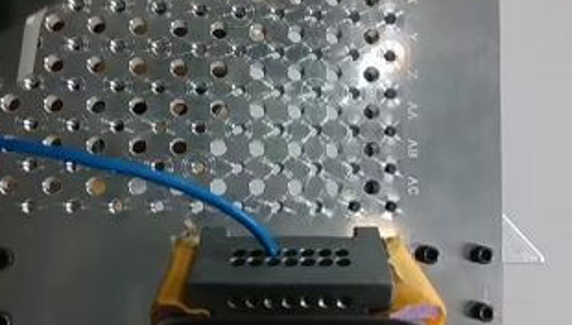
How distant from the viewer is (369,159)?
292 mm

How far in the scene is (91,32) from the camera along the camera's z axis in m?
0.28

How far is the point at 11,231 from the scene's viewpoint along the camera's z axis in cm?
26.5

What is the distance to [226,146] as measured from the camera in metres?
0.28

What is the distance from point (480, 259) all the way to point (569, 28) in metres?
0.15

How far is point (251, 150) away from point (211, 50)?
0.06 m

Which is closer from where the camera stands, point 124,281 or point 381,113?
point 124,281

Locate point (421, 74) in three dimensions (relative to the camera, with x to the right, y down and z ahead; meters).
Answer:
(0.072, -0.047, 0.300)

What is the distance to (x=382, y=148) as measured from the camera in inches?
11.56

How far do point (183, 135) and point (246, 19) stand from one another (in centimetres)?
6.8

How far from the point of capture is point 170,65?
0.28 metres

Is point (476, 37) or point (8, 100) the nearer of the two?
point (8, 100)

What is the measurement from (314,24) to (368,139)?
0.07m

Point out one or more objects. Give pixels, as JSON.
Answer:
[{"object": "blue cable", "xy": [74, 156]}]

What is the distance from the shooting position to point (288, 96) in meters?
0.29

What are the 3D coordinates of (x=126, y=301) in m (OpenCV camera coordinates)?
(-0.078, 0.068, 0.270)

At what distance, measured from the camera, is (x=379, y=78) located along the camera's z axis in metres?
0.30
